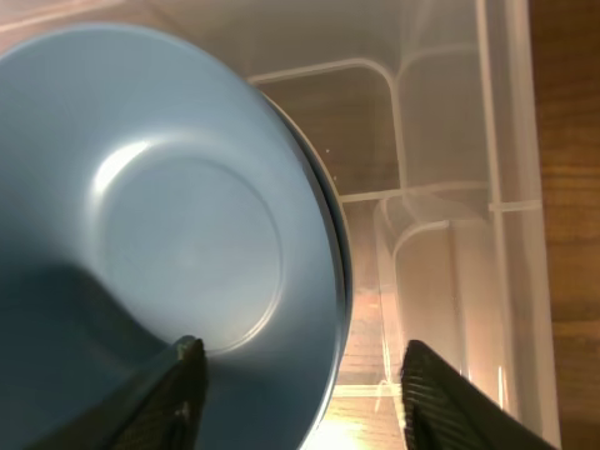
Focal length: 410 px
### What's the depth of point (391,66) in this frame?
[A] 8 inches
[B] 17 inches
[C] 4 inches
A

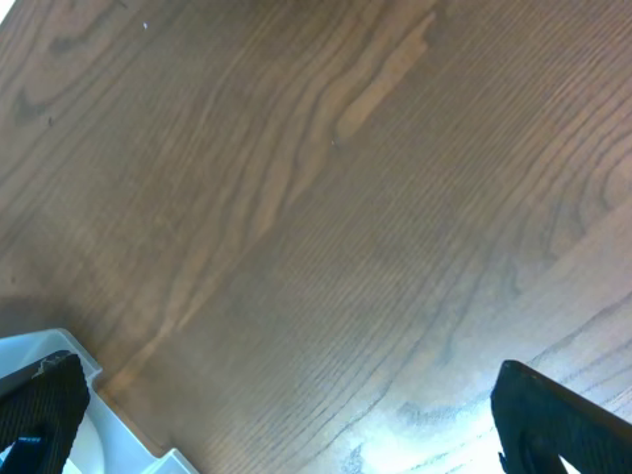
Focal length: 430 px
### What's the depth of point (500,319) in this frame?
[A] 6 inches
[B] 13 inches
B

